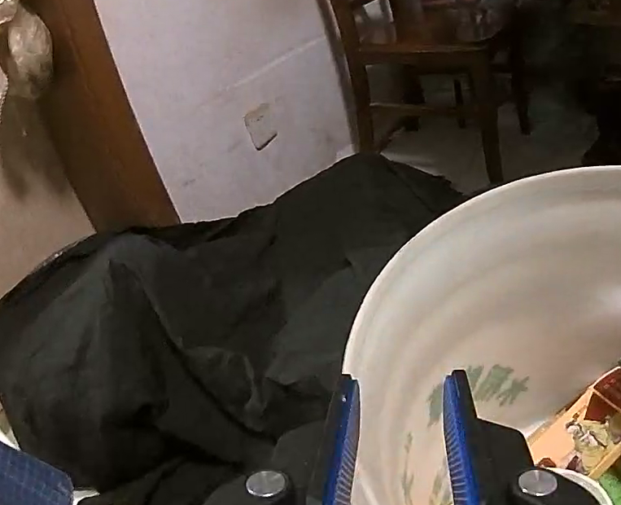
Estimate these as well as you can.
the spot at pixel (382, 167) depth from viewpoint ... 44.5 inches
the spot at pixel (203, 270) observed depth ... 32.7 inches
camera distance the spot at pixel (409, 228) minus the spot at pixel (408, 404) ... 26.7 inches
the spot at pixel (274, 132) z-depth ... 47.1 inches
